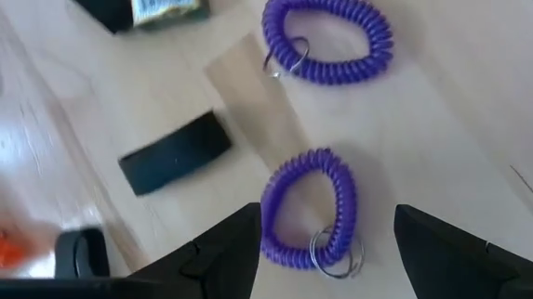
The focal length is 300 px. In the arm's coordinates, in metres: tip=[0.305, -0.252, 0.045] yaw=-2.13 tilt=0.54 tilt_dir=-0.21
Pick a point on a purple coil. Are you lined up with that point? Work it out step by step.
Purple coil: pixel (314, 161)
Where the gripper would land: (332, 221)
Gap right in the picture ≈ -0.007 m
Gap up in the picture ≈ 0.026 m
Picture right, in the arm's axes = (cos(yaw), sin(yaw)) = (cos(-2.13), sin(-2.13)) = (-0.531, -0.848)
Picture up, in the arm's axes = (-sin(yaw), cos(yaw)) = (0.848, -0.531)
Move = gap right * picture right + gap up * picture up = -0.007 * (-0.531, -0.848) + 0.026 * (0.848, -0.531) = (0.026, -0.008) m
New position = tip + move = (0.305, -0.252) + (0.026, -0.008) = (0.331, -0.260) m
Length of the move = sqrt(0.026^2 + (-0.008)^2) = 0.027 m
Lined up (within 0.02 m)? 0.027 >= 0.02, so no
